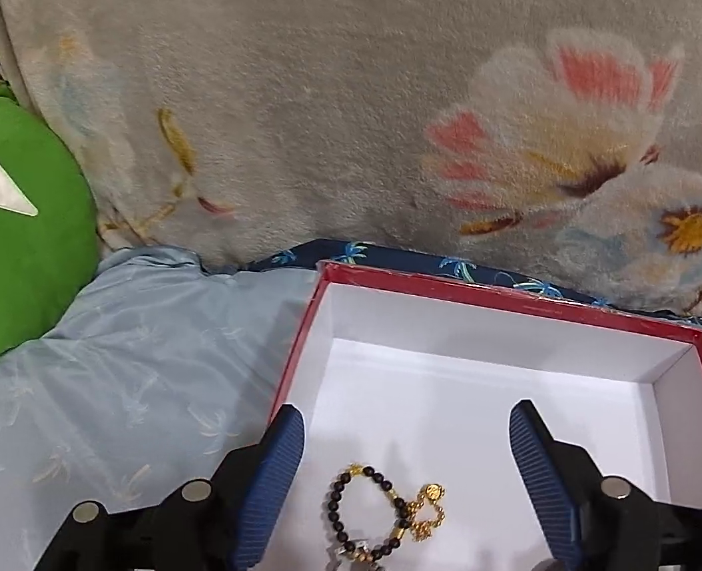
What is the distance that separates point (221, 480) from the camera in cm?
8.2

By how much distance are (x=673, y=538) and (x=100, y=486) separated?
357 mm

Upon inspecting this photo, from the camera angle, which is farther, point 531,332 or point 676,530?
point 531,332

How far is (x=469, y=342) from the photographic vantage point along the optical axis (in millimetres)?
320

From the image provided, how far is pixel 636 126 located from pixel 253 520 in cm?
32.5

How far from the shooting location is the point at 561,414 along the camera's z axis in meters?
0.303

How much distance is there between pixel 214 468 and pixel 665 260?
452 mm

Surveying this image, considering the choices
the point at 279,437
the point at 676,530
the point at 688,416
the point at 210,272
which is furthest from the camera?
the point at 210,272

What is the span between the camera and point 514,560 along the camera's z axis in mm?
227

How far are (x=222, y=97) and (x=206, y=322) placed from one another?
0.202 metres

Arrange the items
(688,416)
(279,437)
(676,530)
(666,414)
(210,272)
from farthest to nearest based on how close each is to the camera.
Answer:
(210,272) → (666,414) → (688,416) → (279,437) → (676,530)

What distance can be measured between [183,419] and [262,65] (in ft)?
0.930

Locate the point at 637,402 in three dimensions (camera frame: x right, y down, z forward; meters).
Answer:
(0.264, 0.109, 0.304)

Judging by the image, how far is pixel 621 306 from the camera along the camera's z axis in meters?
0.384

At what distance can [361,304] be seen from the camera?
1.026ft

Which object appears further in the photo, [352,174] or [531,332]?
[352,174]

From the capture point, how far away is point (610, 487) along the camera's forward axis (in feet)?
0.215

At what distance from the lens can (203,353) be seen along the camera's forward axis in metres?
0.351

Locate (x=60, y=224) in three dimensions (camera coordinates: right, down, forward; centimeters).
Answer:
(-33.5, -7.2, 38.1)

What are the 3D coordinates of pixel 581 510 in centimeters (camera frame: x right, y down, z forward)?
(4.5, 4.6, 6.4)

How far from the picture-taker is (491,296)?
0.921ft

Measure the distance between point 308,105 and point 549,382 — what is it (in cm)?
30.6

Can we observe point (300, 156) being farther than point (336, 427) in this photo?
Yes
